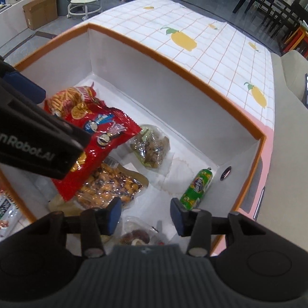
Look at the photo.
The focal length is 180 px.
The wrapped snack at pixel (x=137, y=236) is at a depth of 19.2 cm.
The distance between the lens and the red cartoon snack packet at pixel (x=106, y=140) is 19.0 cm.
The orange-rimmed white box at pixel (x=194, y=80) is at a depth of 18.4 cm.
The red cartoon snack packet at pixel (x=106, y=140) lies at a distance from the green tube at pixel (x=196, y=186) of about 13.2 cm.
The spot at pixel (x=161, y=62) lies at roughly 19.2 cm from the camera.
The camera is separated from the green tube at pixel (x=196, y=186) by 23.4 cm.
